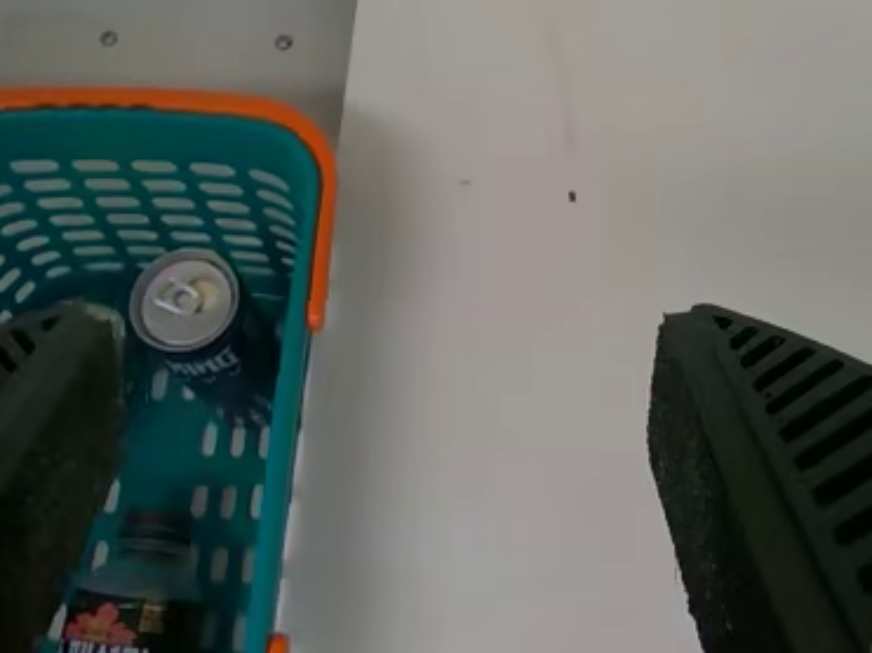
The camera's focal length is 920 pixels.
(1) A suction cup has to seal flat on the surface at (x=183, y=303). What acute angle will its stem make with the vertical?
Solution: ~5 degrees
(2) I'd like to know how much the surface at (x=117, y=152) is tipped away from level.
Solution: ~81 degrees
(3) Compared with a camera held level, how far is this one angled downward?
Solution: ~71 degrees
